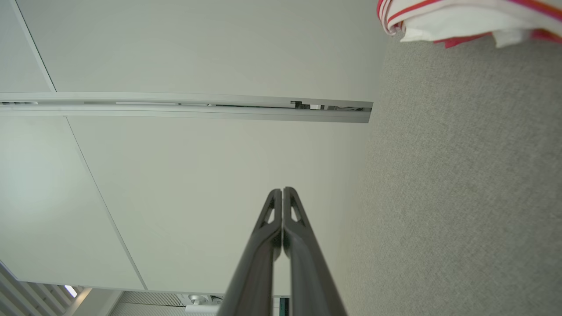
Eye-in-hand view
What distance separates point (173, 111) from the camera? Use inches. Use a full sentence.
Seen from the camera, point (173, 111) lies at a depth of 26.5 in.
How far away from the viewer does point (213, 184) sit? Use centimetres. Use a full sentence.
From where the picture was taken, point (213, 184) is about 78.8 cm away.
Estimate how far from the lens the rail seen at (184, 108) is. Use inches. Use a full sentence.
The depth of the rail seen at (184, 108) is 26.3 in.
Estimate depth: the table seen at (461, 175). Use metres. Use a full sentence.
The distance between the lens and the table seen at (461, 175) is 0.167 m.
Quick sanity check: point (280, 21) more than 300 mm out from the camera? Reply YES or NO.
YES.
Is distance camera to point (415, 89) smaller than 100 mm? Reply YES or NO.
NO.
